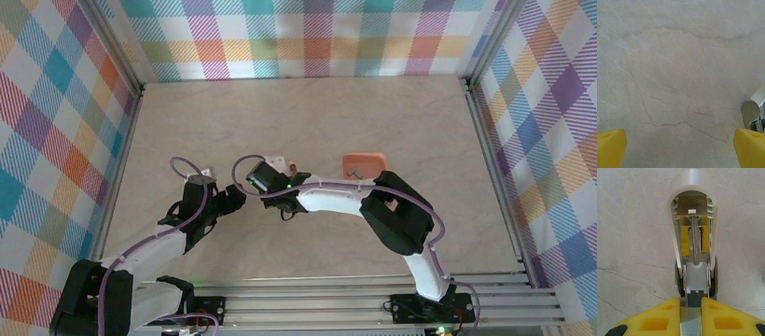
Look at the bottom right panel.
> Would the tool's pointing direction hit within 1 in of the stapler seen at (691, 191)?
no
